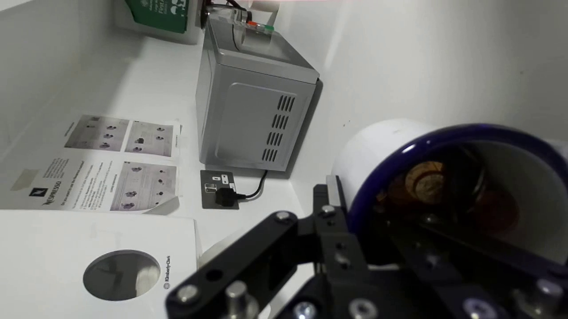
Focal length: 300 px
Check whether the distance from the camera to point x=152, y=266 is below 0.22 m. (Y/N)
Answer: N.
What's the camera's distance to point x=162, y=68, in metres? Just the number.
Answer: 1.307
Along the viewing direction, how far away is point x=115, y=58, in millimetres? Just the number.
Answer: 1255
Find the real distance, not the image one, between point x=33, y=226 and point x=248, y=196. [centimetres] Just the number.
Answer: 43.2
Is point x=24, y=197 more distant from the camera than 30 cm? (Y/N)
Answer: Y.
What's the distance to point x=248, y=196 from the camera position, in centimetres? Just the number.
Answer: 75.0
